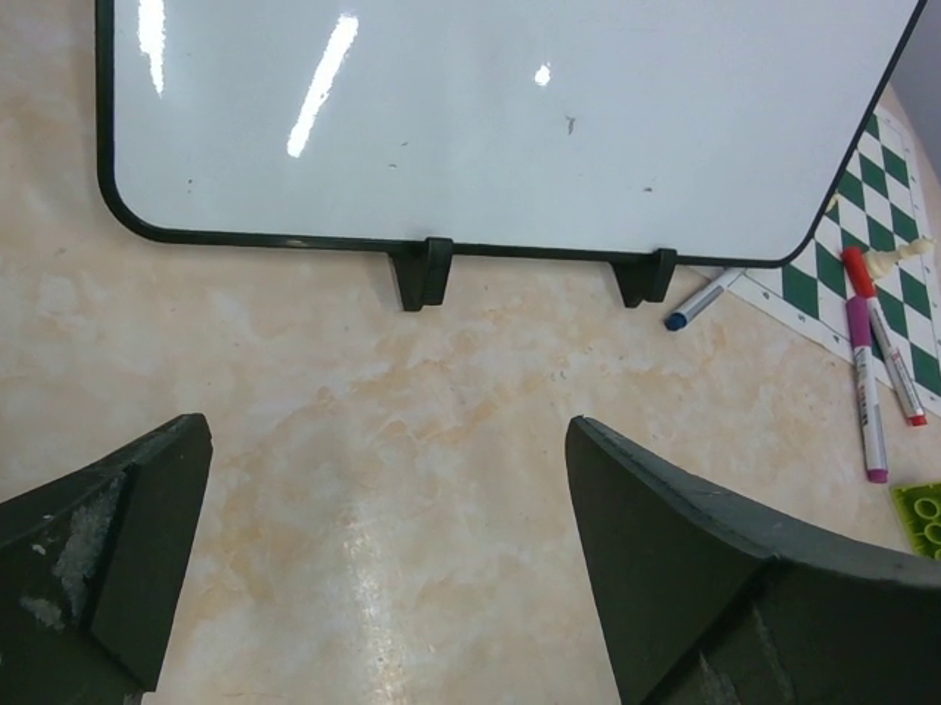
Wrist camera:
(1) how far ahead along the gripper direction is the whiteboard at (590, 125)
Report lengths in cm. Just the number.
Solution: 19.4
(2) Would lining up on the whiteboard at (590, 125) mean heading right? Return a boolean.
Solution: True
